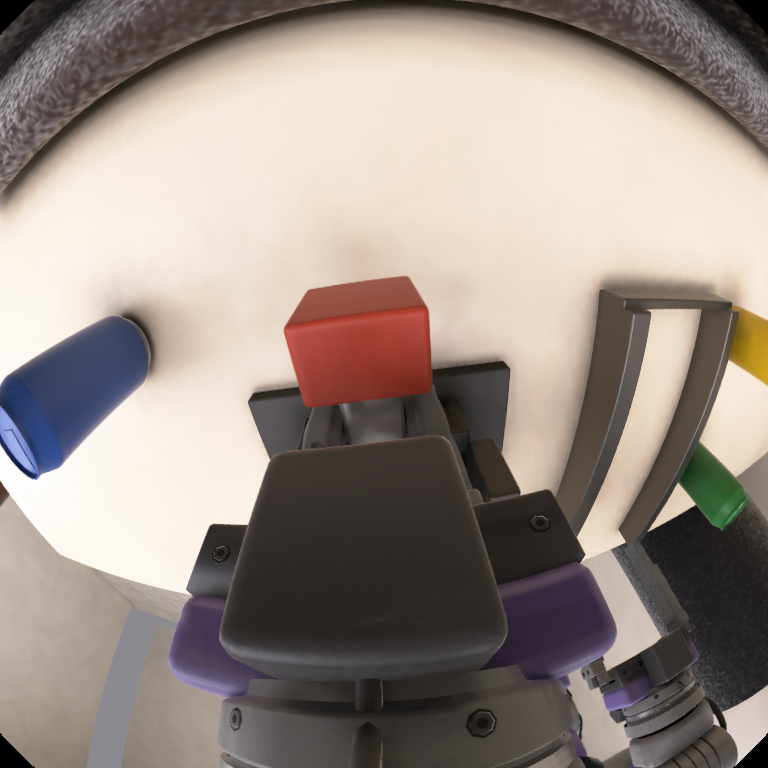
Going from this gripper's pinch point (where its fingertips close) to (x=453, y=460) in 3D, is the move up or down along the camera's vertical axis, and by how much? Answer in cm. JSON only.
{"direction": "down", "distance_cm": 1.8}

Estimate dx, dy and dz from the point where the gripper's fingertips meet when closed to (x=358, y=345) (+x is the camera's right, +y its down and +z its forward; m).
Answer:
(-0.002, -0.004, -0.084)

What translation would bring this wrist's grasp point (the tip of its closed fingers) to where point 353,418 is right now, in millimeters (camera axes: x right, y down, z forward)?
(-5, 19, -60)

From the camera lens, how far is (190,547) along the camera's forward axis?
0.291 m

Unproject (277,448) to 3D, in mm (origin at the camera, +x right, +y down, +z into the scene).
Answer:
(-74, 45, 206)

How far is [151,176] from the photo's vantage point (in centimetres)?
12.6

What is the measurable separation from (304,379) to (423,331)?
0.036m

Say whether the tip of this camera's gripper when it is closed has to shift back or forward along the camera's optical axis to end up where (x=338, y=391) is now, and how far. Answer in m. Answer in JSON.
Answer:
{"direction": "back", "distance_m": 0.077}

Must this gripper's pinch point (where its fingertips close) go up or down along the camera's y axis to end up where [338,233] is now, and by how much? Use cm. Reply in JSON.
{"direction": "up", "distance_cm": 7.5}

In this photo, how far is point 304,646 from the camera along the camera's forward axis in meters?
0.022

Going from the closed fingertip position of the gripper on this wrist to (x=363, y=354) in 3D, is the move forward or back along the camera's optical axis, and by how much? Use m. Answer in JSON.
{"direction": "back", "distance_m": 0.083}

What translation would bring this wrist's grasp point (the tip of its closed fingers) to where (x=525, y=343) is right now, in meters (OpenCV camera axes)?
(0.099, -0.020, 0.023)

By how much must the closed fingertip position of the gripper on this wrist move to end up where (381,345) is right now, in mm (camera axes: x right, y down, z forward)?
(5, -4, -84)

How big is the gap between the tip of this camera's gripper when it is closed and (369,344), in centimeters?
8.4

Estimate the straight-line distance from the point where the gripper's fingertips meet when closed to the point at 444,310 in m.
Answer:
0.057

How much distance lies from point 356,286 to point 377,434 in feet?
0.176

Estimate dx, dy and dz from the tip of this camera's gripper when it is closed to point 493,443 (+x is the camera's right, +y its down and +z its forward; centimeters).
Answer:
(6.5, 3.9, -0.7)

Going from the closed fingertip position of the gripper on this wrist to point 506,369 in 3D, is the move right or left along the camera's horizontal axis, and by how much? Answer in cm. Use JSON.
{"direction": "right", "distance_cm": 8.2}

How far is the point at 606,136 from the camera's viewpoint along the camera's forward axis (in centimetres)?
12.3

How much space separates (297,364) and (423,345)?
0.036 meters
